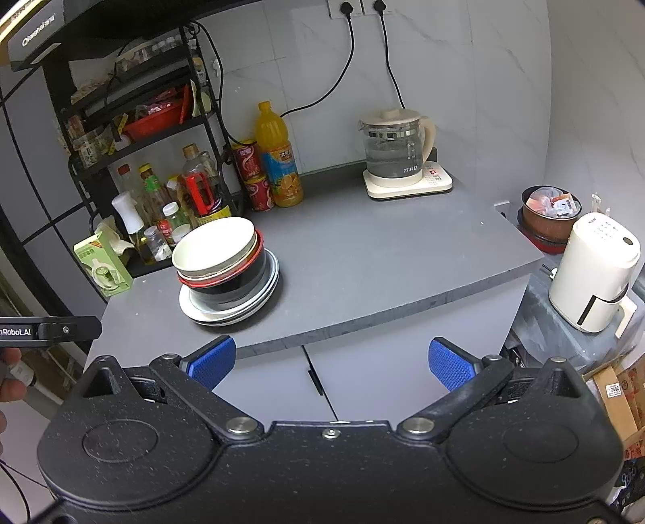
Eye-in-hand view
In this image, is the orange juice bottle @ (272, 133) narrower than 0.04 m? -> Nope.
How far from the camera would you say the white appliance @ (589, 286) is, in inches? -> Around 20.3 in.
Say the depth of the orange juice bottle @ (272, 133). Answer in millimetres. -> Around 606 mm.
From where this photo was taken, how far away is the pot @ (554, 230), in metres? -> Around 0.762 m.
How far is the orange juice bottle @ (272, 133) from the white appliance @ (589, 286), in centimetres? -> Around 82.4 cm.
